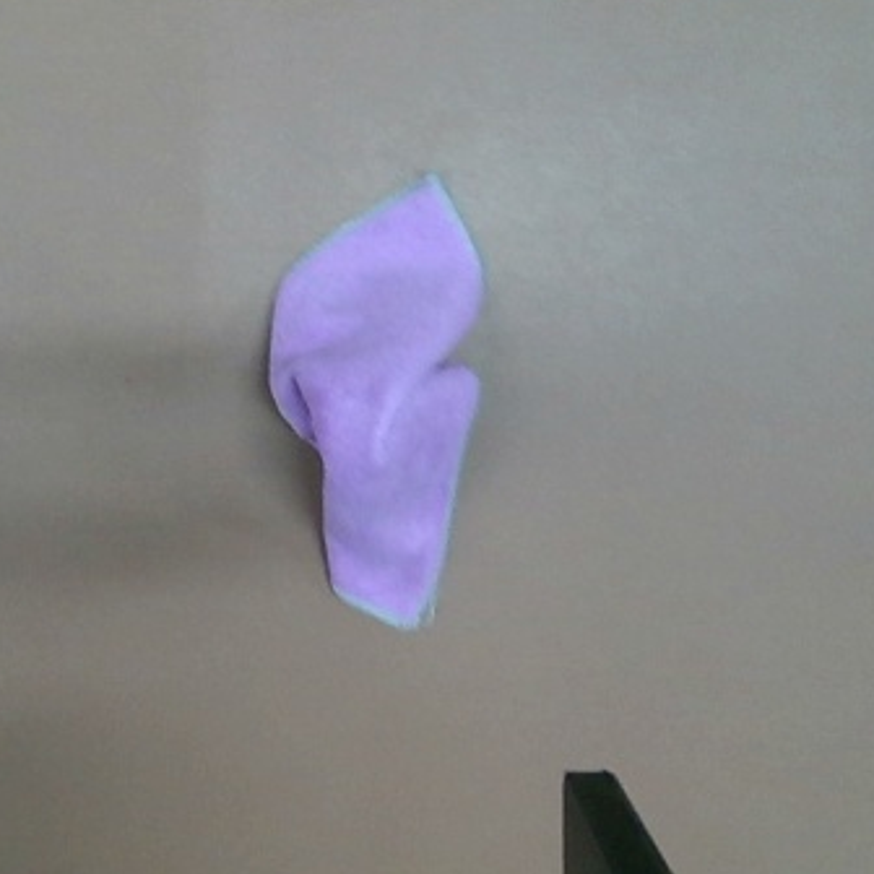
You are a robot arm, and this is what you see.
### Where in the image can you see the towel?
(386, 401)

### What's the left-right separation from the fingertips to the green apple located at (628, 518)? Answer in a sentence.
I can't find the green apple in this picture.

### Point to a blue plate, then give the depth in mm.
I can't see the blue plate here.

